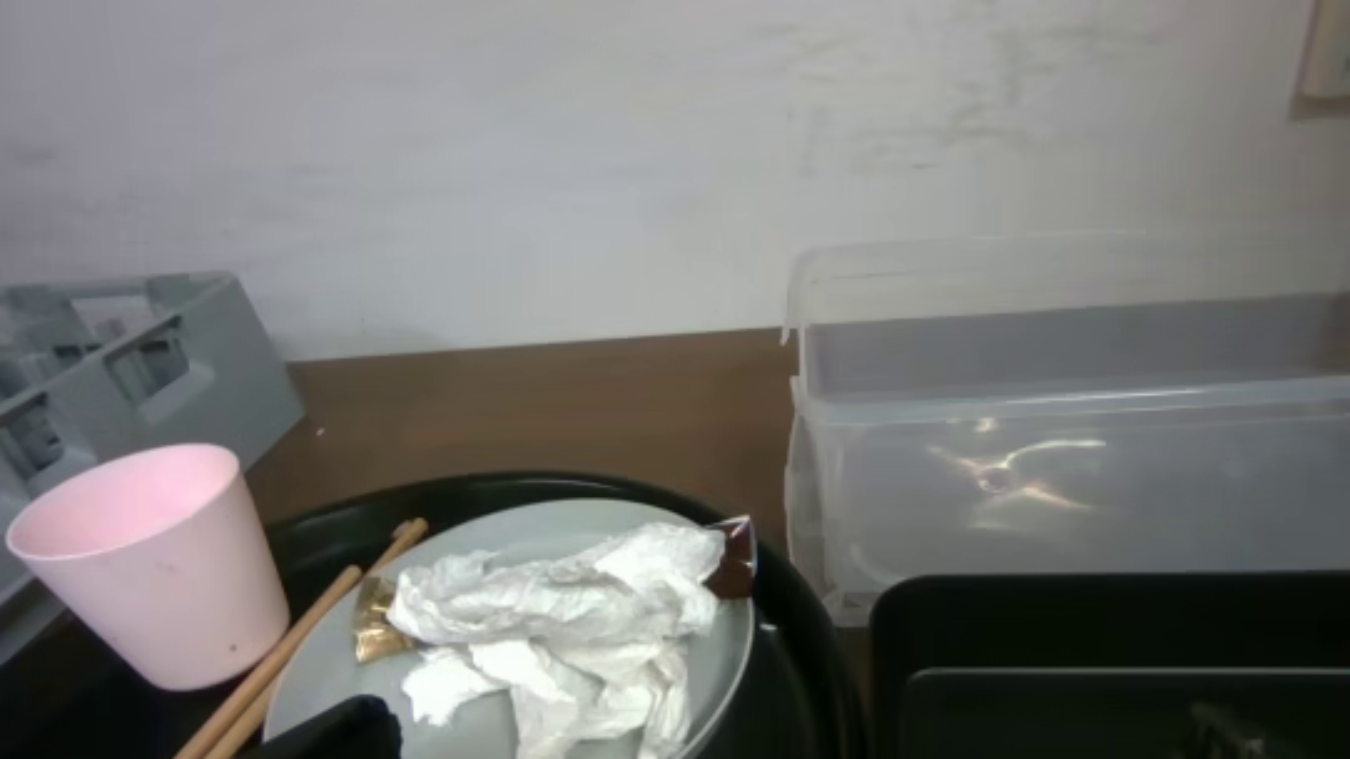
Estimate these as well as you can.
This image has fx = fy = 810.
- If the pink cup were slid straight up to the top edge of the photo, would it still be in the left half? Answer in JSON.
- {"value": "yes"}
- If this photo were rotated a quarter turn anticlockwise, which part would the pink cup end up in, bottom or top? Answer in JSON.
- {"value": "bottom"}
